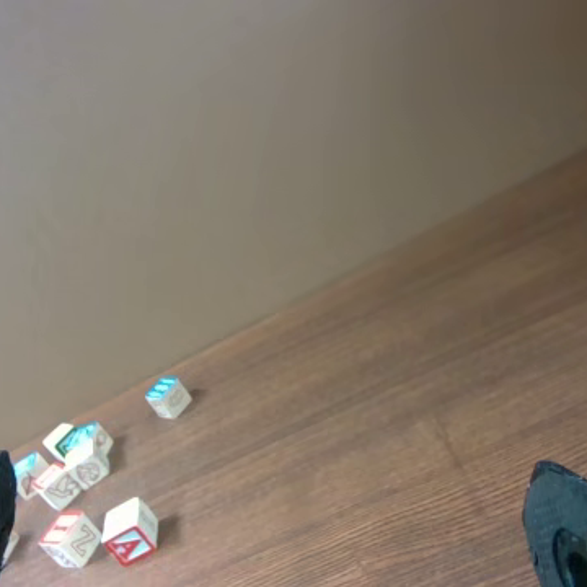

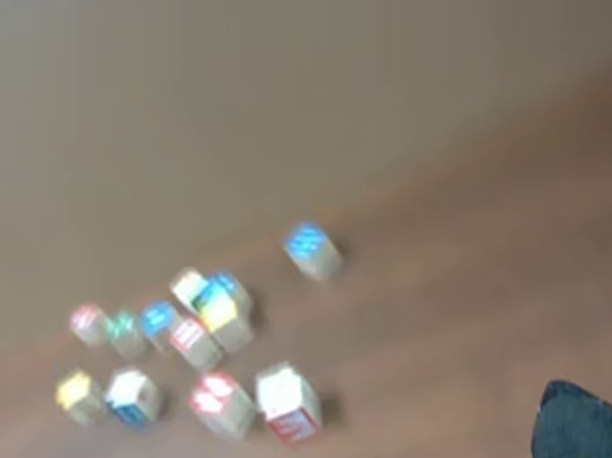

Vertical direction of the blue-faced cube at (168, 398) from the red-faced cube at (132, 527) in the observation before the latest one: up
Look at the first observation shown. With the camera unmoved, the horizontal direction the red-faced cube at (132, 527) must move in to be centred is right.
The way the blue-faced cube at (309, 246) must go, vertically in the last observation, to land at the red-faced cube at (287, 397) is down.
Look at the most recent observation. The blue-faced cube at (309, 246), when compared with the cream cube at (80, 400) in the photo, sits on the right.
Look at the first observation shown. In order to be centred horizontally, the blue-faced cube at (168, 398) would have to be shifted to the right.
